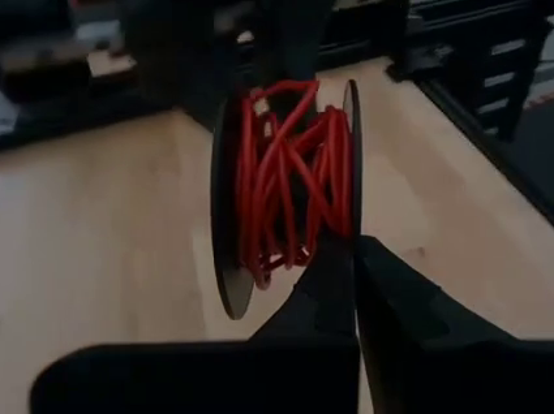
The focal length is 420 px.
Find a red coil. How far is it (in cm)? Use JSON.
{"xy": [275, 147], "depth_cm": 11.8}
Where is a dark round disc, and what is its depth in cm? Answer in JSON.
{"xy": [235, 281], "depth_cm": 12.0}
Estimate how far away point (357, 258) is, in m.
0.091
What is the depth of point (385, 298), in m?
0.074
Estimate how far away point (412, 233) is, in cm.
30.6
